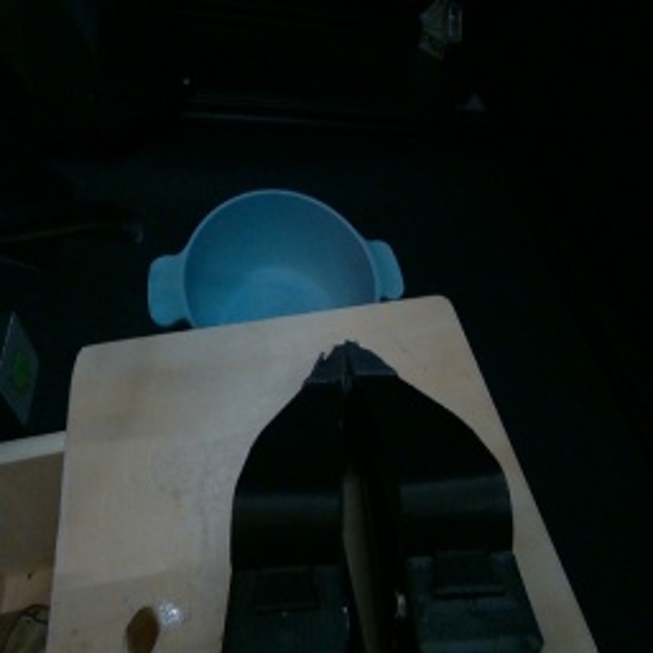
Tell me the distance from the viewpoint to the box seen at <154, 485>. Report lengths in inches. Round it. 4 inches
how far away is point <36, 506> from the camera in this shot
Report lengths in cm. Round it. 16 centimeters
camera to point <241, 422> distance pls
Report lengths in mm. 127 millimeters
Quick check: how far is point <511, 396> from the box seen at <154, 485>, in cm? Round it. 25 centimeters
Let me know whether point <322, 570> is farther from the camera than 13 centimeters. no
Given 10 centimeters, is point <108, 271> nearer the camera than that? no
